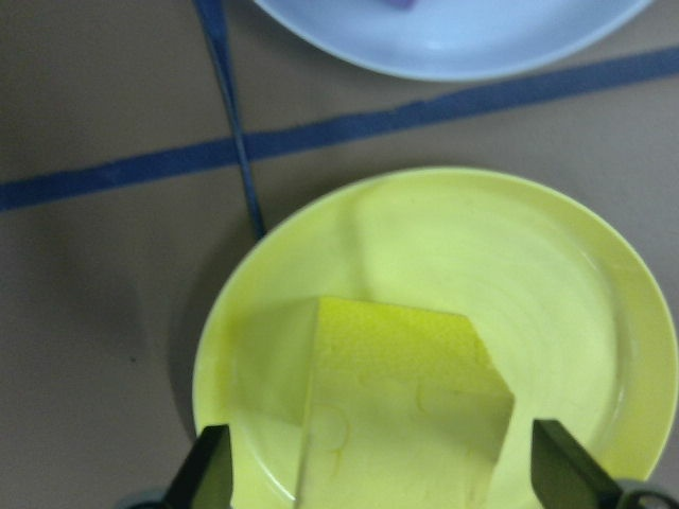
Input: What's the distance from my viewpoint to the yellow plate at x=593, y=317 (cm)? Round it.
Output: 20 cm
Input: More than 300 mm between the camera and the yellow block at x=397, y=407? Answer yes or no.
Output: No
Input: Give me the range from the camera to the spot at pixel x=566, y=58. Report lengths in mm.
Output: 180 mm
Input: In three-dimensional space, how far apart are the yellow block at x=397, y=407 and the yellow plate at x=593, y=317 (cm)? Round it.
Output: 11 cm
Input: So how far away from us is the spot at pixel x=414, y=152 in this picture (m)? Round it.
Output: 0.19 m
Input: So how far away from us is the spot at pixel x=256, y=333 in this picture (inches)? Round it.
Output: 8 in
